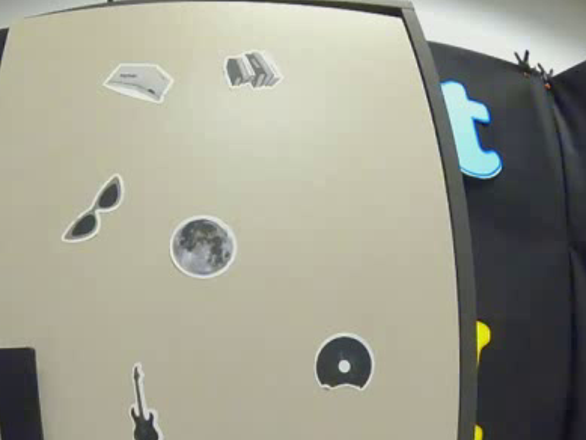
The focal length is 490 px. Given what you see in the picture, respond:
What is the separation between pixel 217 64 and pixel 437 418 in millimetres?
340

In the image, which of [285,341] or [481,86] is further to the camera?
[481,86]

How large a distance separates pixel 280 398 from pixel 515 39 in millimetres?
1378

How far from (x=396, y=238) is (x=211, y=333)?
0.502 feet

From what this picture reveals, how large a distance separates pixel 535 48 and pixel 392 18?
1.087 metres

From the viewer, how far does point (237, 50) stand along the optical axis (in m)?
0.372

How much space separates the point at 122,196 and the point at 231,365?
14.6 cm

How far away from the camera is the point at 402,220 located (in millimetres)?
360

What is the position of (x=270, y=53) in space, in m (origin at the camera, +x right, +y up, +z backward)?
(-0.013, 0.156, -0.379)

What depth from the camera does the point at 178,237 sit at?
31.5cm

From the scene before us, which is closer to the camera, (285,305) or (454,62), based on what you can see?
(285,305)

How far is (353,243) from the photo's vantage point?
0.344 m

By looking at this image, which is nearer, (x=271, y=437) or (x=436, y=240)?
(x=271, y=437)

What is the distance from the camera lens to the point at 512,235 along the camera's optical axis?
3.084 ft

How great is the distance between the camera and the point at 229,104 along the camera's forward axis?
0.355 m

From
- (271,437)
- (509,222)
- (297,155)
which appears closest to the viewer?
(271,437)

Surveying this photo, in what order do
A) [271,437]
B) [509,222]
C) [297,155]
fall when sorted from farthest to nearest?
[509,222] → [297,155] → [271,437]

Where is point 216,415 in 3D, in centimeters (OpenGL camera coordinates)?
(-4.7, -13.9, -28.3)

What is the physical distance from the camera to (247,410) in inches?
11.36

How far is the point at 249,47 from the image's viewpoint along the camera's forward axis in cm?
37.6

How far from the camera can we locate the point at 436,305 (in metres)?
0.345

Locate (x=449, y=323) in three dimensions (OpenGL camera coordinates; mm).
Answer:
(116, -80, -343)

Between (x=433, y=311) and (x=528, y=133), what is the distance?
852 mm
